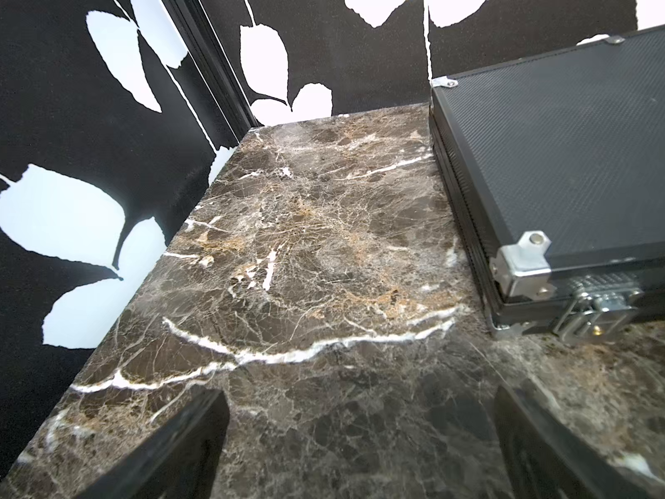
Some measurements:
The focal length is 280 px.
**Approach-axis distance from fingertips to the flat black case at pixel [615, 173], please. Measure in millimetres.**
80 mm in the pointing direction.

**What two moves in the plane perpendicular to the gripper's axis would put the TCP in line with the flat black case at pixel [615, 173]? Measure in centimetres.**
Go 13.1 cm to the right and 5.3 cm up.

